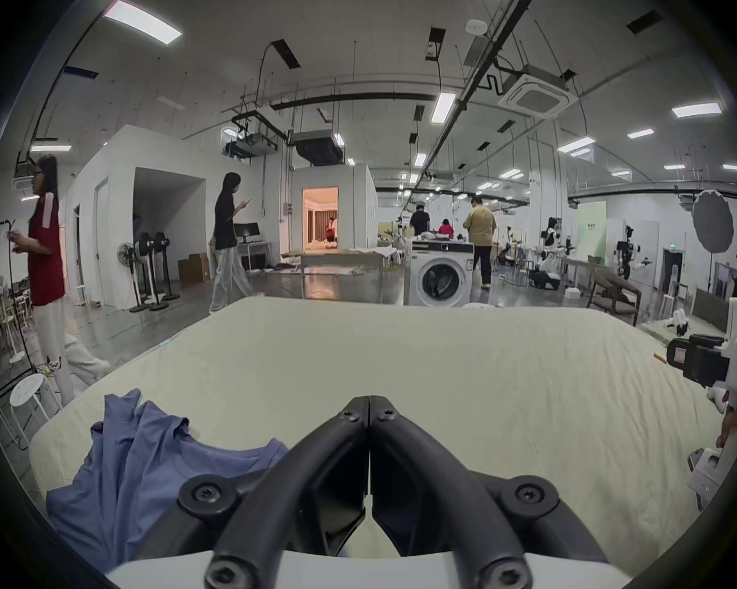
Between the surface at column 206, row 177 and the surface at column 400, row 201, which is further from where the shot was taken?
=> The surface at column 400, row 201.
How far is the surface at column 532, row 216 from me, looking through this camera?
=> 5.89 metres.
Out of the surface at column 298, row 388 and the surface at column 181, row 338, which is closer in?
=> The surface at column 298, row 388.
How far off is the surface at column 404, row 106 from whoever took this picture?
=> 5.75 metres.
How far away does the surface at column 246, row 147 sit from the point where this was shot?
=> 4.63 metres.
